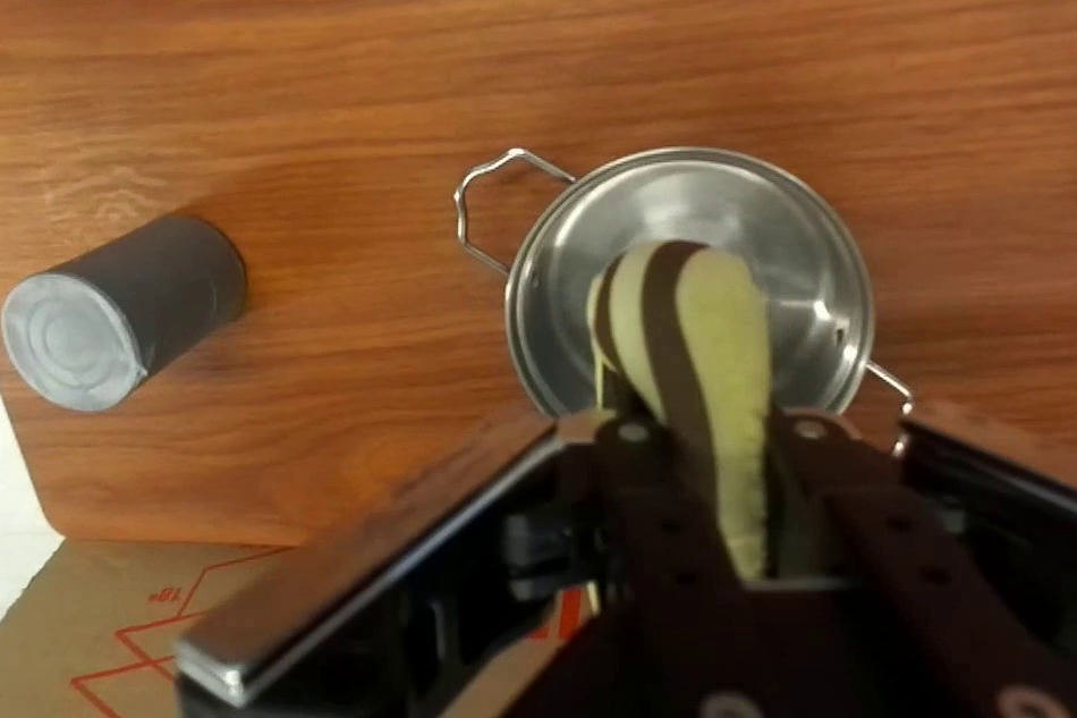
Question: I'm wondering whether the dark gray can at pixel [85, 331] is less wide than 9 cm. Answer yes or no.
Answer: yes

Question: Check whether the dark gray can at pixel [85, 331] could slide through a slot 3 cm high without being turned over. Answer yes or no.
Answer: no

